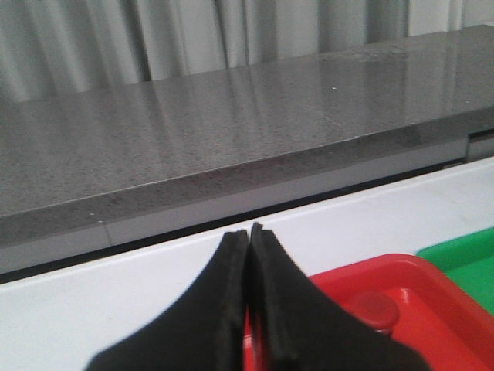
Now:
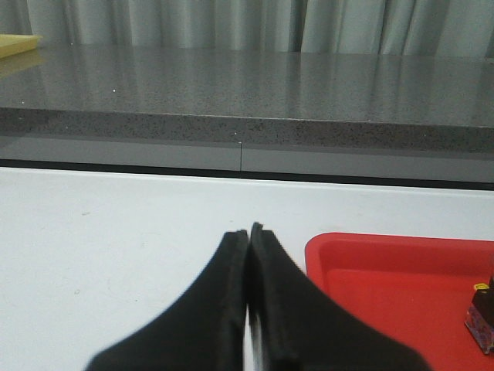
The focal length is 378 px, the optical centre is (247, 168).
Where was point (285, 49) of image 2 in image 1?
[135, 81]
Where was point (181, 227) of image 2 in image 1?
[51, 348]
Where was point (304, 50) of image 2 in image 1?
[155, 78]
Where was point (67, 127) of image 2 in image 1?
out of view
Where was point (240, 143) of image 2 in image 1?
[101, 221]
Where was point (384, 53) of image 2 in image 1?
[232, 66]
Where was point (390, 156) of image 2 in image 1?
[254, 190]
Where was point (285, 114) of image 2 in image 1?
[141, 179]
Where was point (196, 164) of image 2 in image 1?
[57, 255]
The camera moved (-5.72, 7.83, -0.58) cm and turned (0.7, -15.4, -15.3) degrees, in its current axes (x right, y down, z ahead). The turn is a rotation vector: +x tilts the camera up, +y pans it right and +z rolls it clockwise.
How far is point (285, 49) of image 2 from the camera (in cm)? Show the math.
Match in image 1: (135, 81)
Lens distortion: small
Corrected for the turn = (135, 81) rotated by (-0.7, 15.4, 15.3) degrees = (264, 76)
Parallax in y = 76 - 49 = 27 px
Pixels from centre = 76 - 168 = -92 px
Depth = (focal length * move down - pixels from centre * move ahead) / parallax = (378 * 7.83 - (-92) * (-0.58)) / 27 = (2959.74 - 53.36) / 27 = 2906.38 / 27 = 107.6 cm
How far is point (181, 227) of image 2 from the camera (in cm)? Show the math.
Match in image 1: (51, 348)
Lens distortion: small
Corrected for the turn = (51, 348) rotated by (-0.7, 15.4, 15.3) degrees = (129, 295)
Parallax in y = 295 - 227 = 68 px
Pixels from centre = 295 - 168 = 127 px
Depth = (focal length * move down - pixels from centre * move ahead) / parallax = (378 * 7.83 - 127 * (-0.58)) / 68 = (2959.74 - (-73.66)) / 68 = 3033.4 / 68 = 44.6 cm
